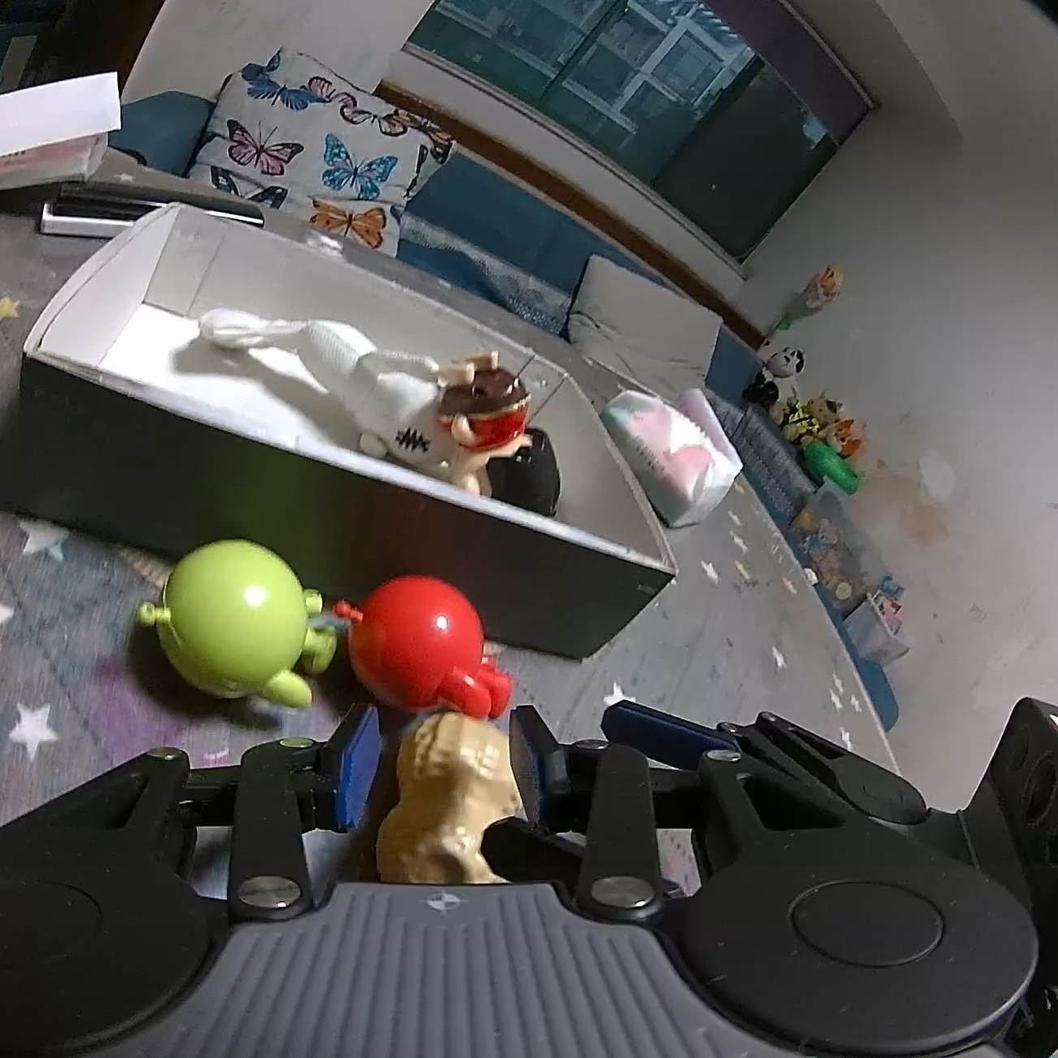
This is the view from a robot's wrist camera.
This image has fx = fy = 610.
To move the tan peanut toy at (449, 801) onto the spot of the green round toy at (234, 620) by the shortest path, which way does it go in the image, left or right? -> Left.
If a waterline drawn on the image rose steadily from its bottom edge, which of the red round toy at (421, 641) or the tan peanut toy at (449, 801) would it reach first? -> The tan peanut toy.
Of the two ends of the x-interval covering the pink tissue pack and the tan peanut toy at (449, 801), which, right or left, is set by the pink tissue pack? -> Right.
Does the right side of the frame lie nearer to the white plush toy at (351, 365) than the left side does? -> No.
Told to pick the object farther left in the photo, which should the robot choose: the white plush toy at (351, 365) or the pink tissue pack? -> The white plush toy.
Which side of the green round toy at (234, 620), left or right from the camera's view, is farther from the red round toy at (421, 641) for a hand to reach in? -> Left.
